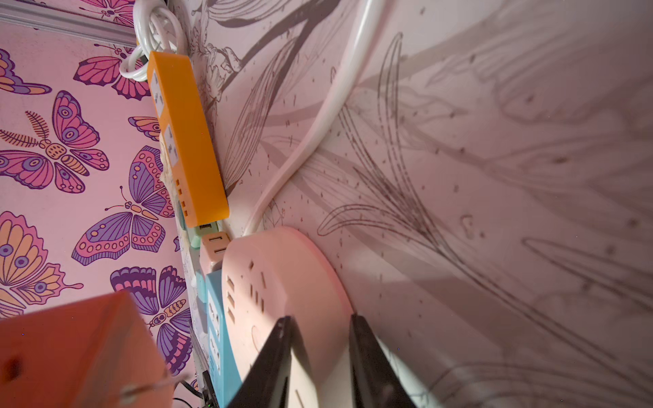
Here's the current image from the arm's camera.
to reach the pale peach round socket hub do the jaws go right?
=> No
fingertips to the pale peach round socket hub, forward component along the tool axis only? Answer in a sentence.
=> The pale peach round socket hub is 12 millimeters ahead.
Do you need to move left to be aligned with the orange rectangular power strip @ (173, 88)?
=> Yes
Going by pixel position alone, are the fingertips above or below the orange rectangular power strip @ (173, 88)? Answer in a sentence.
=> The fingertips appear below the orange rectangular power strip @ (173, 88) in the picture.
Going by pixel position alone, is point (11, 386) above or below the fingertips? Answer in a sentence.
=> In the photo, point (11, 386) is below the fingertips.
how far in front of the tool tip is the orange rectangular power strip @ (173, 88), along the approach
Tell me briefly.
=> About 173 millimeters, forward only.
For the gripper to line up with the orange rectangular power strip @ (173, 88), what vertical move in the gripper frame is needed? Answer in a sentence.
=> Move 80 millimeters up.
